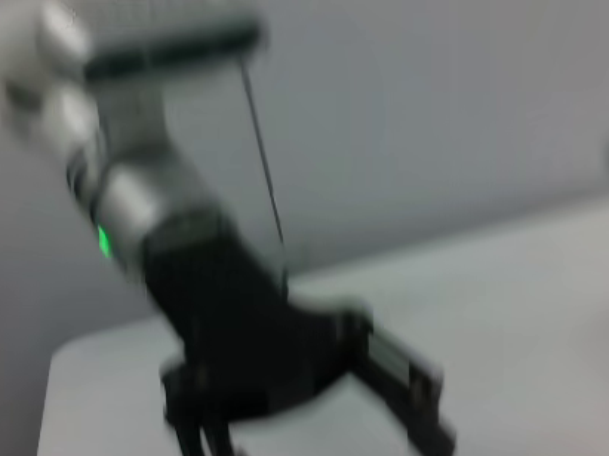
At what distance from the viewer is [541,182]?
33.21 inches

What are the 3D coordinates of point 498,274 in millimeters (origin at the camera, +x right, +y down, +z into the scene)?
(140, 34, 661)

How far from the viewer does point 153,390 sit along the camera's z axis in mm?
642

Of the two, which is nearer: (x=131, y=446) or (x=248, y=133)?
(x=131, y=446)

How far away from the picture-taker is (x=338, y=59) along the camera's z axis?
0.764 meters

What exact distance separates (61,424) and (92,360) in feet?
0.262

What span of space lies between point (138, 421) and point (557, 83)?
0.466 metres

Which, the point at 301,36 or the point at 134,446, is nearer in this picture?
the point at 134,446

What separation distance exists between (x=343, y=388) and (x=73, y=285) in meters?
0.328

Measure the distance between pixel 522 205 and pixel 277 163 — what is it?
23.1 cm

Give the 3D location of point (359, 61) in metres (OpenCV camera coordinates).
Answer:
(0.046, -0.140, 0.768)

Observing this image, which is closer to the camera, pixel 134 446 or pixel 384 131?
pixel 134 446

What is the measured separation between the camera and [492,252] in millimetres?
693

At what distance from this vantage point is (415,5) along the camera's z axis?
757 mm

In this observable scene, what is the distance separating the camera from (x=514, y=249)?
0.690m

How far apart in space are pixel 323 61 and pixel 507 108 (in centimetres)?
17.2

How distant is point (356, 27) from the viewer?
29.76 inches

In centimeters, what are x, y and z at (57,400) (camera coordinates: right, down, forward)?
(-18.7, 13.1, 66.7)

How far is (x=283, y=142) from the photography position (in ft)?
2.572

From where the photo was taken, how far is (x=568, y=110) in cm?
81.9

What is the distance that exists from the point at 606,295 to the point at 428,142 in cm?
25.5
